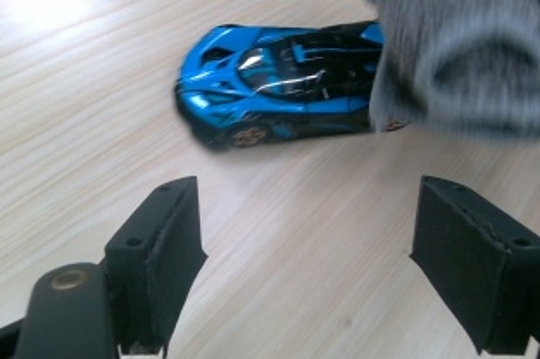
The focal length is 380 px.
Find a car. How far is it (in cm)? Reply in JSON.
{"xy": [275, 85], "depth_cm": 19.5}
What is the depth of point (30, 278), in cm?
15.6
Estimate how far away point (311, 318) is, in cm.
17.1
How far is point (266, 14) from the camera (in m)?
0.254
